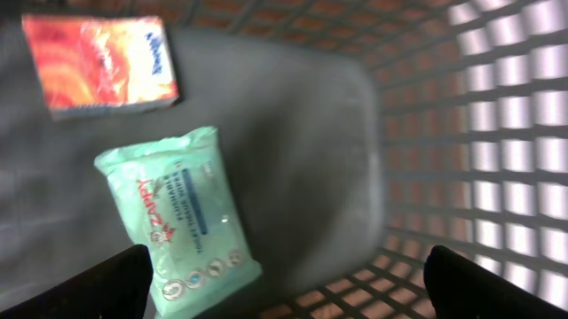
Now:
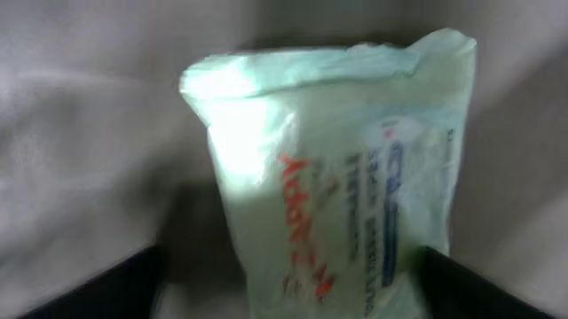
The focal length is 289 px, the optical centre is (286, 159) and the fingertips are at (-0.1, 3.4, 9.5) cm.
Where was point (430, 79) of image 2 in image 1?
[197, 145]
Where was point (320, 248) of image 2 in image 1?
[162, 216]
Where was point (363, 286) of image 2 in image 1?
[190, 233]
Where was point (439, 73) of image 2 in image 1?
[200, 142]
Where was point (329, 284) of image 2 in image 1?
[172, 232]
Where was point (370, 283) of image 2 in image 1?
[193, 232]
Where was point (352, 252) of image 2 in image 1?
[178, 216]
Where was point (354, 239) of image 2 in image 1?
[177, 210]
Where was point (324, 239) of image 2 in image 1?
[163, 211]
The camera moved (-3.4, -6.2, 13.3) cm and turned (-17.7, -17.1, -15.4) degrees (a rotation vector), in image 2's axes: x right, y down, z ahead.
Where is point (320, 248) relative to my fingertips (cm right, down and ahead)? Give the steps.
In image 1: (162, 216)
Lens distortion: small
With the camera's turn undone = (162, 216) rotated by (17.7, 17.1, 15.4) degrees = (256, 104)
Disparity in y = 104 − 248 = -144 px
Pixels from centre = 104 − 159 = -55 px
Depth = (focal length × move down − pixels from centre × move ahead) ÷ disparity = (289 × (-6.2) − (-55) × 13.3) ÷ (-144) = (-1791.8 − (-731.5)) ÷ (-144) = -1060.3 ÷ (-144) = 7.4 cm
Right of the camera = (x − centre x) × depth ÷ focal length = (320 − 286) × 7.4 ÷ 289 = 0.9 cm
Down from the camera = (y − centre y) × depth ÷ focal length = (248 − 159) × 7.4 ÷ 289 = 2.3 cm
From the fingertips = (right, down, depth) − fingertips = (0.9, 2.3, 7.4) − (-0.1, 3.4, 9.5) = (1.0, -1.1, -2.1) cm
Is that point where the fingertips would close? no
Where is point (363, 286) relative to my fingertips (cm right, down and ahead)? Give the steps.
In image 1: (190, 233)
Lens distortion: small
With the camera's turn undone = (190, 233) rotated by (17.7, 17.1, 15.4) degrees = (277, 126)
Disparity in y = 126 − 286 = -160 px
Pixels from centre = 126 − 159 = -33 px
Depth = (focal length × move down − pixels from centre × move ahead) ÷ disparity = (289 × (-6.2) − (-33) × 13.3) ÷ (-160) = (-1791.8 − (-438.9)) ÷ (-160) = -1352.9 ÷ (-160) = 8.5 cm
Right of the camera = (x − centre x) × depth ÷ focal length = (363 − 286) × 8.5 ÷ 289 = 2.3 cm
Down from the camera = (y − centre y) × depth ÷ focal length = (286 − 159) × 8.5 ÷ 289 = 3.7 cm
From the fingertips = (right, down, depth) − fingertips = (2.3, 3.7, 8.5) − (-0.1, 3.4, 9.5) = (2.4, 0.3, -1.0) cm
Is that point where the fingertips would close? maybe
